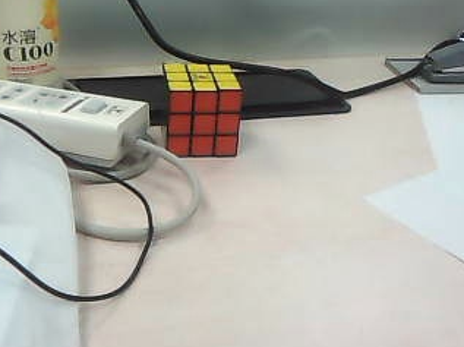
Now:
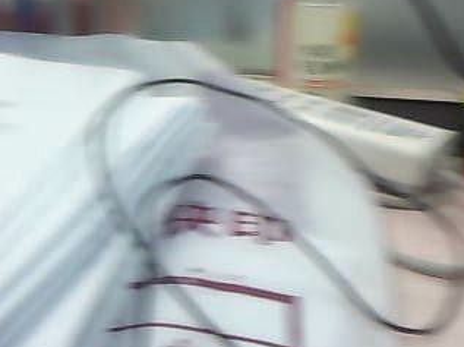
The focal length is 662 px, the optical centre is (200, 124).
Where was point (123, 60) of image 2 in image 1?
out of view
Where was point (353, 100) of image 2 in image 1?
[71, 82]
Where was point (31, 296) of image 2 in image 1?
out of view
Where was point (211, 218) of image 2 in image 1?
out of view
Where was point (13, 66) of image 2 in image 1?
out of view
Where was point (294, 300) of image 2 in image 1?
out of view
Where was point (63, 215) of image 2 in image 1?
out of view
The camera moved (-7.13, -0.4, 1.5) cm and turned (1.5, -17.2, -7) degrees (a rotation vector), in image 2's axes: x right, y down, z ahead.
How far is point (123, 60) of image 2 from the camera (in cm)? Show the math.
In image 1: out of view, so can't triangulate
Depth ≈ 49.0 cm
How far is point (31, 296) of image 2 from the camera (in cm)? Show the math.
In image 1: out of view, so can't triangulate
Depth ≈ 26.8 cm
